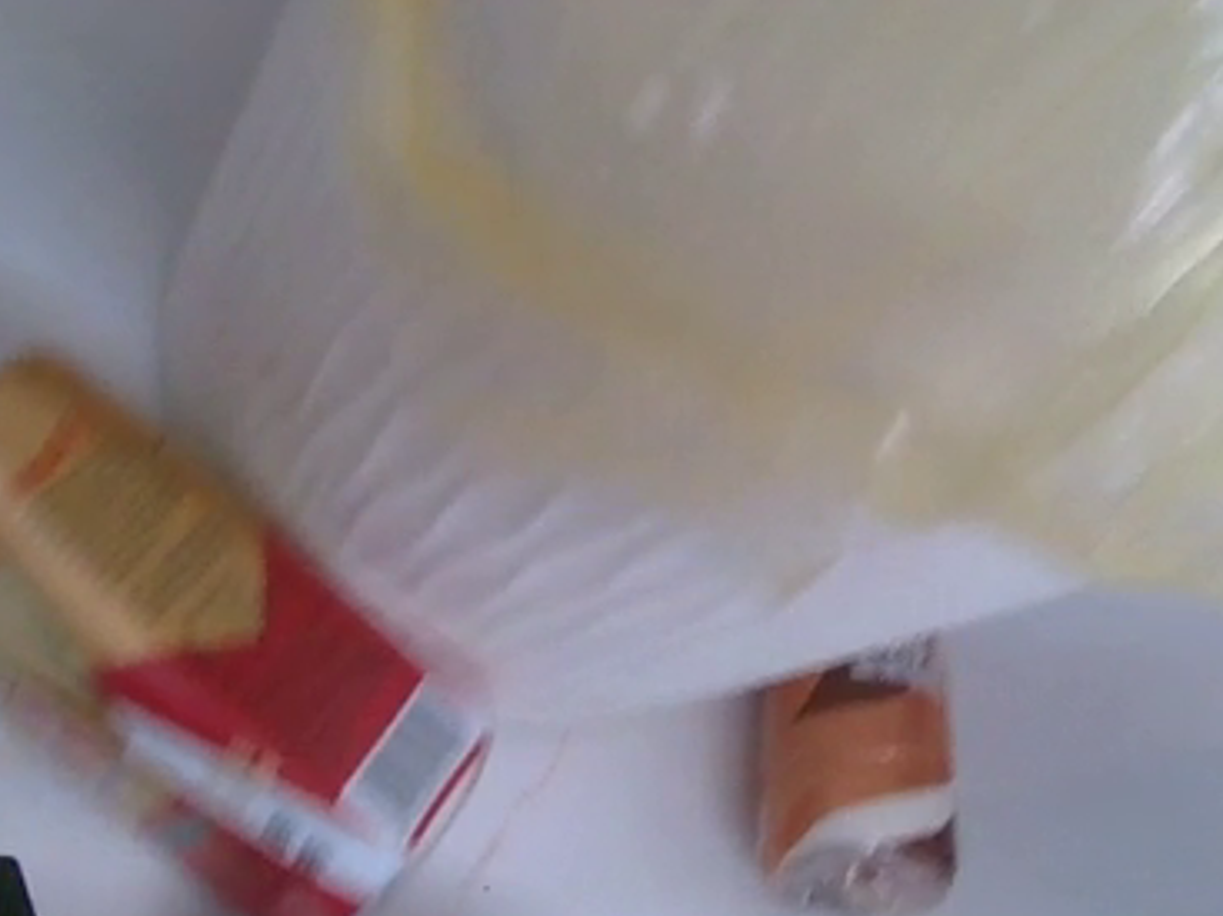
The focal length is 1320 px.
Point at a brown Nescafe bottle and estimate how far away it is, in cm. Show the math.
Position in the image: (858, 841)
Endpoints: (764, 779), (951, 779)
Size in the image = 951 - 764 = 187 px
Real size: about 5.5 cm
Depth = focal length * real size / size in the image = 1320 * 5.5 / 187 = 38.8 cm
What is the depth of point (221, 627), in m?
0.28
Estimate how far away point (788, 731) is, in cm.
39.2
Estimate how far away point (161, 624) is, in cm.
27.1
